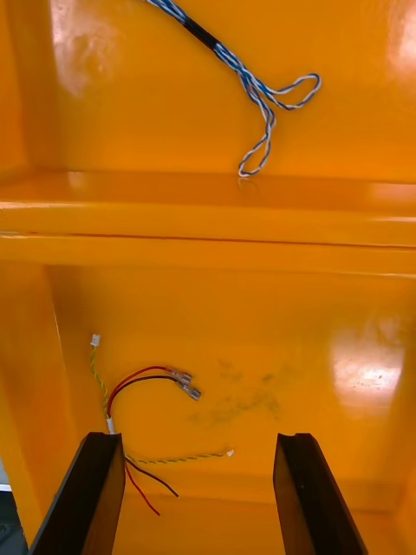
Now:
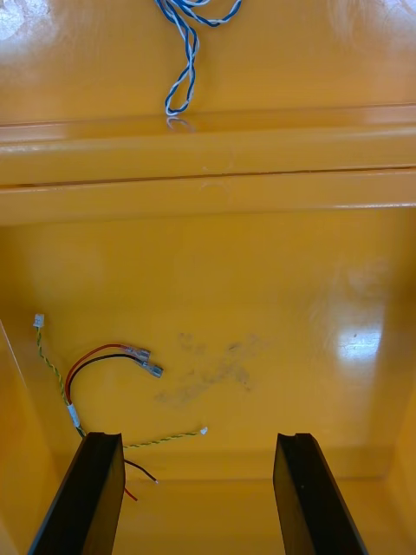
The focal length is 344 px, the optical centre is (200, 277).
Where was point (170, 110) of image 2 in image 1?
[242, 172]
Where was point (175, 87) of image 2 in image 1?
[249, 154]
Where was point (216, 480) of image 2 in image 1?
[234, 501]
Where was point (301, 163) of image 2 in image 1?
[365, 239]
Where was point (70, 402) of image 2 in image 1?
[109, 416]
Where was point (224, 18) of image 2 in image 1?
[298, 104]
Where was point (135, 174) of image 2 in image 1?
[227, 236]
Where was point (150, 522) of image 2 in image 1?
[171, 537]
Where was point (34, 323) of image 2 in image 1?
[91, 342]
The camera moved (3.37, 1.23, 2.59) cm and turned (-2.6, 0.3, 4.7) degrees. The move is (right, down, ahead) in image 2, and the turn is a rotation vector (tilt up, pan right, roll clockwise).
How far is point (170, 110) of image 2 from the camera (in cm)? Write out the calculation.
In image 1: (242, 172)
Lens distortion: small
Corrected for the turn = (242, 172) rotated by (2.6, -0.3, -4.7) degrees = (231, 152)
Disparity in x = 231 - 170 = 61 px
Pixels from centre = 231 - 200 = 31 px
Depth = (focal length × move right - pixels from centre × move ahead) / disparity = (344 × 3.37 - 31 × 2.59) / 61 = (1159.28 - 80.29) / 61 = 1078.99 / 61 = 17.7 cm
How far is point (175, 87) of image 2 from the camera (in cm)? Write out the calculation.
In image 1: (249, 154)
Lens distortion: small
Corrected for the turn = (249, 154) rotated by (2.6, -0.3, -4.7) degrees = (237, 133)
Disparity in x = 237 - 175 = 62 px
Pixels from centre = 237 - 200 = 37 px
Depth = (focal length × move right - pixels from centre × move ahead) / disparity = (344 × 3.37 - 37 × 2.59) / 62 = (1159.28 - 95.83) / 62 = 1063.45 / 62 = 17.2 cm
